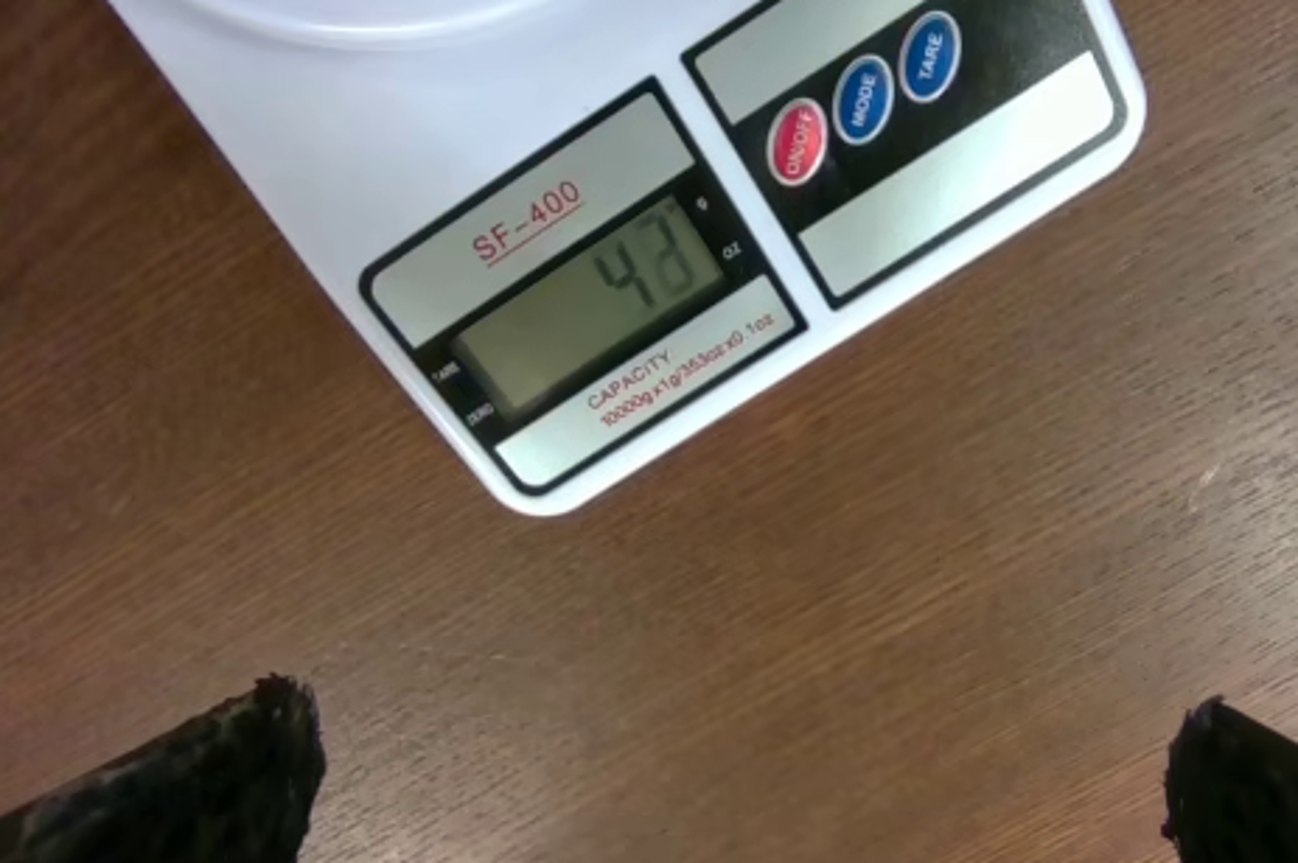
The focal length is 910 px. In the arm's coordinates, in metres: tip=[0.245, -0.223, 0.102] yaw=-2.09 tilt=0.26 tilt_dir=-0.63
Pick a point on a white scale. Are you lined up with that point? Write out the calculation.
White scale: at (626, 144)
Going straight down, the gripper lands at: (742, 474)
Error right in the picture ≈ -0.022 m
Error up in the picture ≈ 0.068 m
Picture right, in the arm's axes = (cos(yaw), sin(yaw)) = (cos(-2.09), sin(-2.09)) = (-0.496, -0.868)
Picture up, in the arm's axes = (-sin(yaw), cos(yaw)) = (0.868, -0.496)
Move = error right × picture right + error up × picture up = -0.022 × (-0.496, -0.868) + 0.068 × (0.868, -0.496) = (0.070, -0.015) m
Goal = tip + move = (0.245, -0.223) + (0.070, -0.015) = (0.315, -0.238) m
Length of the move = √(0.070² + (-0.015)²) = 0.072 m
Lined up (within 0.02 m)? 0.072 ≥ 0.02, so no
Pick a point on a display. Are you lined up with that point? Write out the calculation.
Display: at (643, 270)
Going straight down, the gripper lands at: (742, 474)
Error right in the picture ≈ -0.019 m
Error up in the picture ≈ 0.046 m
Picture right, in the arm's axes = (cos(yaw), sin(yaw)) = (cos(-2.09), sin(-2.09)) = (-0.496, -0.868)
Picture up, in the arm's axes = (-sin(yaw), cos(yaw)) = (0.868, -0.496)
Move = error right × picture right + error up × picture up = -0.019 × (-0.496, -0.868) + 0.046 × (0.868, -0.496) = (0.049, -0.006) m
Goal = tip + move = (0.245, -0.223) + (0.049, -0.006) = (0.294, -0.229) m
Length of the move = √(0.049² + (-0.006)²) = 0.049 m
Lined up (within 0.02 m)? 0.049 ≥ 0.02, so no
